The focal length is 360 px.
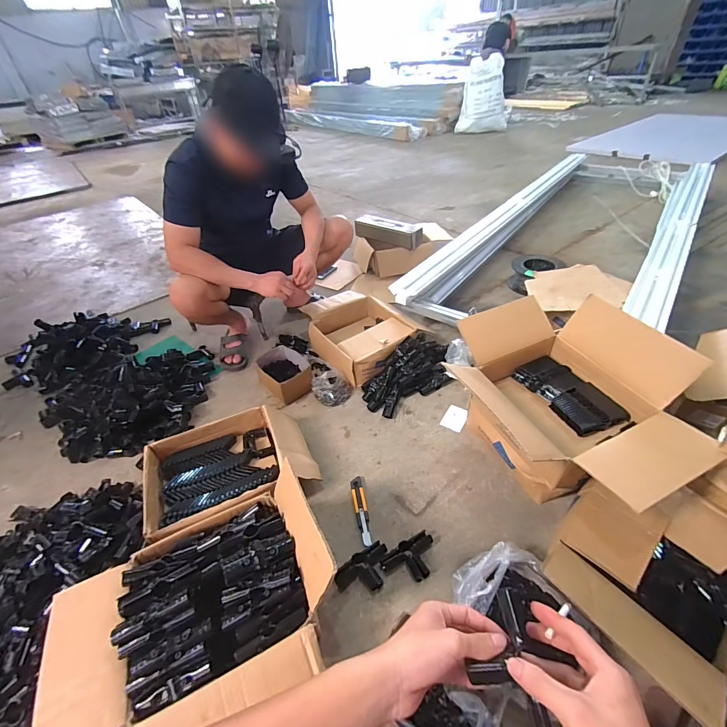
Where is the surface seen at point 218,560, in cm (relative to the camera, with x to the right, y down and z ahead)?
(-28.9, 39.2, 71.2)

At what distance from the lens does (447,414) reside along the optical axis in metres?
1.159

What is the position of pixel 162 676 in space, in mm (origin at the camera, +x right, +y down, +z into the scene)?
(-332, 516, 591)

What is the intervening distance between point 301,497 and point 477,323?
620 millimetres

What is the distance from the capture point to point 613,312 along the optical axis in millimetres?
876

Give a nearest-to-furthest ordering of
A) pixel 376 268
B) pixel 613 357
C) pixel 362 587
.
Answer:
1. pixel 362 587
2. pixel 613 357
3. pixel 376 268

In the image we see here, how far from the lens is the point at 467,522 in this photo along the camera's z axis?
2.943 ft

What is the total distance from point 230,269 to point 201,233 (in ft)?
0.512

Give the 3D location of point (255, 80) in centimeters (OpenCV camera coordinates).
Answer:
(-27.1, -70.9, 89.6)

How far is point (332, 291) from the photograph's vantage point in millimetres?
1865

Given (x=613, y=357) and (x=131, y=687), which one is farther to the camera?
(x=613, y=357)

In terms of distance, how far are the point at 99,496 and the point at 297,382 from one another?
61.5 centimetres

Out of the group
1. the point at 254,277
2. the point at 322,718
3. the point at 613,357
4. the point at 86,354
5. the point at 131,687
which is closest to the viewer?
the point at 322,718

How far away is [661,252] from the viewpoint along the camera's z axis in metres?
1.416

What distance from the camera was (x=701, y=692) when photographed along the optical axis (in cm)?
51.2

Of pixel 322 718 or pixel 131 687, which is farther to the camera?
pixel 131 687

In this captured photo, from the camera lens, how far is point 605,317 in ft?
2.929

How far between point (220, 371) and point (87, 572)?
29.29 inches

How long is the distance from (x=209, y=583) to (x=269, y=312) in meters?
1.171

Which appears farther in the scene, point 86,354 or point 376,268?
point 376,268

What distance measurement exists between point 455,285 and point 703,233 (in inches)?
56.54

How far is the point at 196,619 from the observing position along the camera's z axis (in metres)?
0.630

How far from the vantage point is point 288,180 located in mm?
1293
